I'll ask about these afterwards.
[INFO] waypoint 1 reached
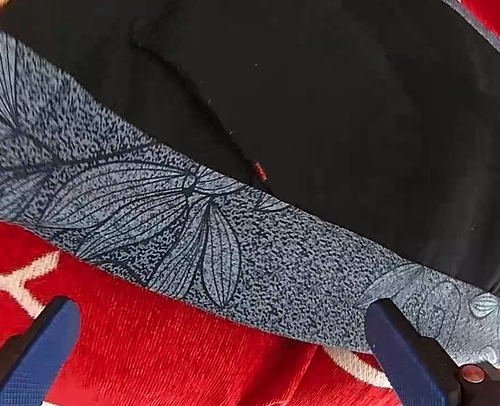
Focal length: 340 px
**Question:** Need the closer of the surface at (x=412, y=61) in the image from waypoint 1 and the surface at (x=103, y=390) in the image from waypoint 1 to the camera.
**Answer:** The surface at (x=103, y=390) in the image from waypoint 1.

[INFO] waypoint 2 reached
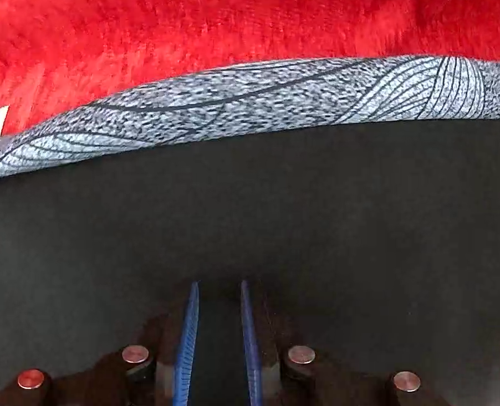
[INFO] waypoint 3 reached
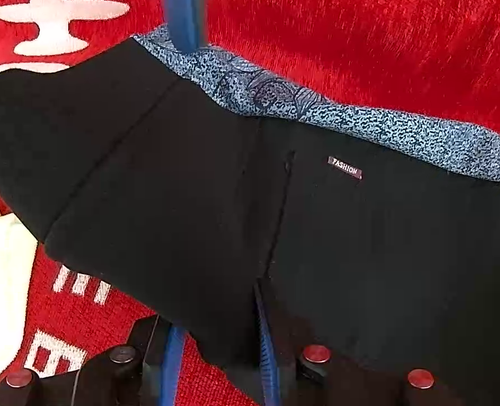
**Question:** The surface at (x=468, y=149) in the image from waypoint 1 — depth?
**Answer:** 211 millimetres.

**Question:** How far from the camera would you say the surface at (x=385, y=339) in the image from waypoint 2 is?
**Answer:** 118 millimetres.

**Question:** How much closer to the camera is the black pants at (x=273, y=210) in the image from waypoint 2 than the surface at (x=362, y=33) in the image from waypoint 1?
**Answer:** 52 millimetres.

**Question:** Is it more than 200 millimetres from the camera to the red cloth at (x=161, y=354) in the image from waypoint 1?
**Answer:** No.

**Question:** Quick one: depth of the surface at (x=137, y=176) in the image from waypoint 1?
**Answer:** 132 millimetres.

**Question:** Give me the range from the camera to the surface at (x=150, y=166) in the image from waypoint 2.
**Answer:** 146 millimetres.

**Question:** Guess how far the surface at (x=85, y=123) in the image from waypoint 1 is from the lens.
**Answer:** 123 millimetres.

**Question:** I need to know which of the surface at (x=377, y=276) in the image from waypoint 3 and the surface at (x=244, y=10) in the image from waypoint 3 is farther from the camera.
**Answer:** The surface at (x=244, y=10) in the image from waypoint 3.

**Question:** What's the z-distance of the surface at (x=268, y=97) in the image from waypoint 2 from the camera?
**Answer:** 142 millimetres.

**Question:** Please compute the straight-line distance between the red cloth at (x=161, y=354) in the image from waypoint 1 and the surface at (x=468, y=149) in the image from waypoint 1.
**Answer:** 236 millimetres.

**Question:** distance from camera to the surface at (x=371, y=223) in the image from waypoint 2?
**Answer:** 134 millimetres.

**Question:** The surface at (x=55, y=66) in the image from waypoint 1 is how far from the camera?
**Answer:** 117 millimetres.

